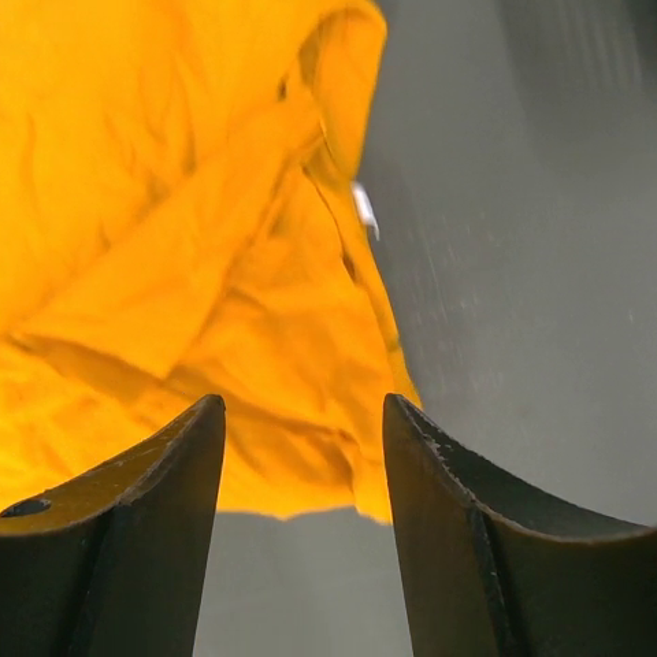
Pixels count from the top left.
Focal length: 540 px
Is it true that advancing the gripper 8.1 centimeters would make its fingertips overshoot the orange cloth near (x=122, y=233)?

no

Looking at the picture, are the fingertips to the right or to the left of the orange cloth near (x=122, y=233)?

right

